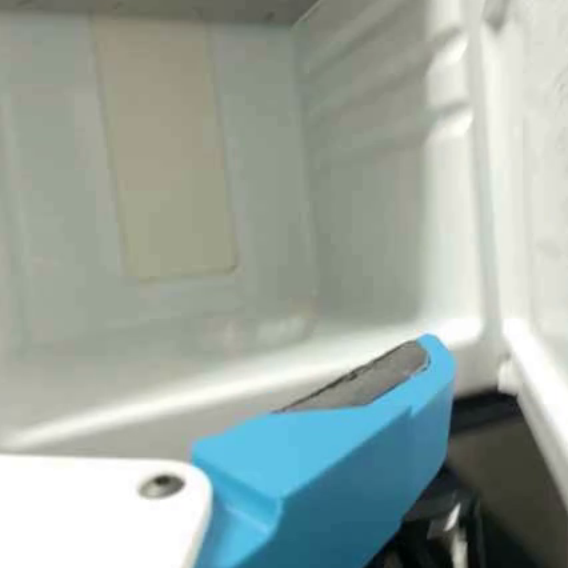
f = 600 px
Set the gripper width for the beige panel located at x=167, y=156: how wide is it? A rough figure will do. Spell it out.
Ninety-nine millimetres
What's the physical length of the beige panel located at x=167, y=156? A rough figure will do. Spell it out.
Two hundred twenty-four millimetres
